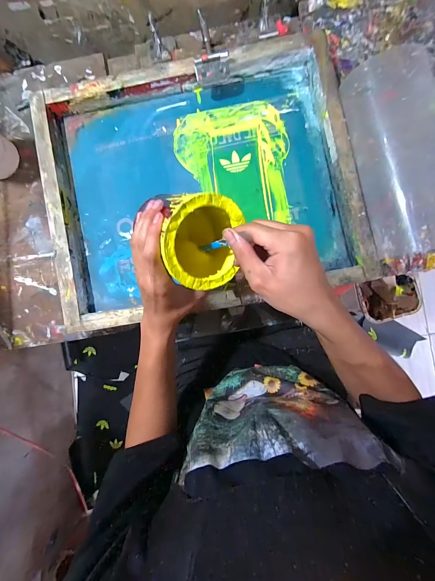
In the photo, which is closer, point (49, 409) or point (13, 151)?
point (13, 151)

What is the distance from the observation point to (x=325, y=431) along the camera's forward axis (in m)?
0.25

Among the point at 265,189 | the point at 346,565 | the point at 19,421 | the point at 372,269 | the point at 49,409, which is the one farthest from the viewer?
the point at 49,409

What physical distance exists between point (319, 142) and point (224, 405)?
0.49 metres

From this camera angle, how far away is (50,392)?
1.04m

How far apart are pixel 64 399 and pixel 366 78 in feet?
4.80

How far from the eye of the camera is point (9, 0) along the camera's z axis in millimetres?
420

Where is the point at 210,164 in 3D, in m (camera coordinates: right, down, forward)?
(-0.013, -0.242, 0.470)

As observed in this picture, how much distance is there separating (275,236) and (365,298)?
31.43 inches

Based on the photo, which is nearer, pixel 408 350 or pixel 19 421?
pixel 19 421

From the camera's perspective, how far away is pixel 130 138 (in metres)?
0.48

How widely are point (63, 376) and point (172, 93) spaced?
1167mm

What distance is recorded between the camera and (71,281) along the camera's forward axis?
0.44 m

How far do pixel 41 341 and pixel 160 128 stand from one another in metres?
0.48

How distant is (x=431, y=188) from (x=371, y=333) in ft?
2.43

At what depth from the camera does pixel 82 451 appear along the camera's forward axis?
112.2 centimetres

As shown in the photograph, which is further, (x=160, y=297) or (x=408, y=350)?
(x=408, y=350)

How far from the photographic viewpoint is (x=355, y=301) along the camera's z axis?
3.345 ft

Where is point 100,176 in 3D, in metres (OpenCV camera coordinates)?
(-0.229, -0.223, 0.477)

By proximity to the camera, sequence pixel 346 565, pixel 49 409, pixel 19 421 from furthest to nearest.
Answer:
1. pixel 49 409
2. pixel 19 421
3. pixel 346 565

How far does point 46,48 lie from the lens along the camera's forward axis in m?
0.51

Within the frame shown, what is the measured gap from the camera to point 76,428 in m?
1.15

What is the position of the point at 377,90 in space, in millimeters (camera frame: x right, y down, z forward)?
(300, -376, 459)
